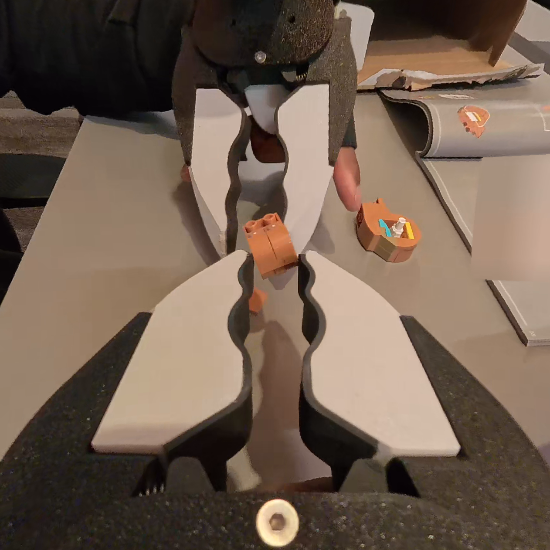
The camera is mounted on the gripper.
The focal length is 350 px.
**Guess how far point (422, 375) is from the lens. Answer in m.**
0.08 m

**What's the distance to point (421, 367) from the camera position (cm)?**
8 cm

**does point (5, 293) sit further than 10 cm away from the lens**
Yes

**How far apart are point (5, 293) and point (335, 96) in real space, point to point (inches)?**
9 in

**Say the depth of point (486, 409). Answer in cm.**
7 cm

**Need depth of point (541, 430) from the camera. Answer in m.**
0.17 m

